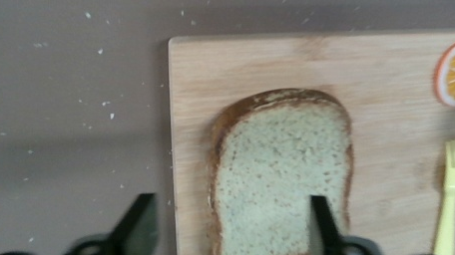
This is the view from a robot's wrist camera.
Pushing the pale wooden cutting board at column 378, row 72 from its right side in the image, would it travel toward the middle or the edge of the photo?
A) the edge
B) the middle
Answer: B) the middle
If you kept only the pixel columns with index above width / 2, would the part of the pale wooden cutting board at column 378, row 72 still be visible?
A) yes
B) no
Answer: A) yes
